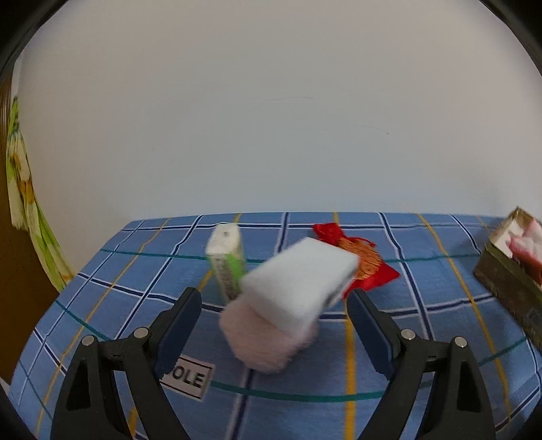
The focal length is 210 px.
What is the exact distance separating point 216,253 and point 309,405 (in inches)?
5.66

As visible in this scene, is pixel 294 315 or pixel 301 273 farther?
pixel 301 273

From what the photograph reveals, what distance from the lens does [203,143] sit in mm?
315

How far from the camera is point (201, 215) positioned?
38.8 cm

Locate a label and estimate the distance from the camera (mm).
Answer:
(188, 377), 133 mm

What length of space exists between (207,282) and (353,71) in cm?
34.9

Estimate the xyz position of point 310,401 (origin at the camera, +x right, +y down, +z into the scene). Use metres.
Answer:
(0.029, 0.123, 0.112)

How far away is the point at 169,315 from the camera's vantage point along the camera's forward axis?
7.9 centimetres

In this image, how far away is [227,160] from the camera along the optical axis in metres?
0.33

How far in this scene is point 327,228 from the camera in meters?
0.26

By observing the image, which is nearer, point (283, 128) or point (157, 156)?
point (283, 128)

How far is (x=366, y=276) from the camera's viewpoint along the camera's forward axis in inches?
6.96

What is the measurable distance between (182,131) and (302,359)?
36.4cm

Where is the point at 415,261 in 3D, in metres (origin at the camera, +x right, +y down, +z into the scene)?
(0.182, 0.038, 0.217)

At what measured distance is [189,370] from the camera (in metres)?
0.14

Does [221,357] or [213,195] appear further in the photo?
[213,195]

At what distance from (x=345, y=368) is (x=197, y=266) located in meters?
0.21

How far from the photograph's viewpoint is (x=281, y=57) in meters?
0.23
